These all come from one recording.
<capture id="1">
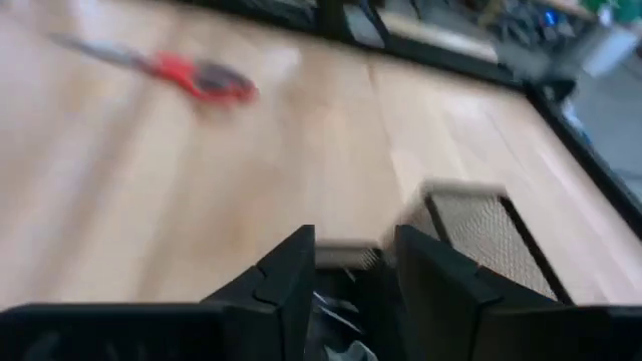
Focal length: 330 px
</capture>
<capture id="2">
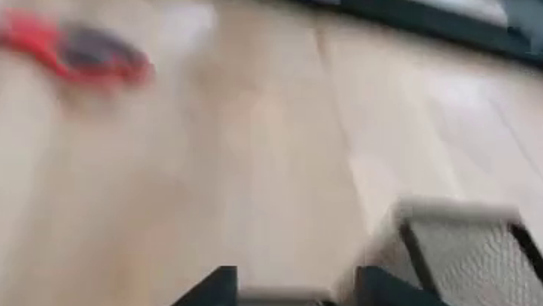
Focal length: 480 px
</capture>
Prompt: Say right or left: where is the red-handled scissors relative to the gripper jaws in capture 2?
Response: left

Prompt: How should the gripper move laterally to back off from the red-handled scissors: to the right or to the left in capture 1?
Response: right

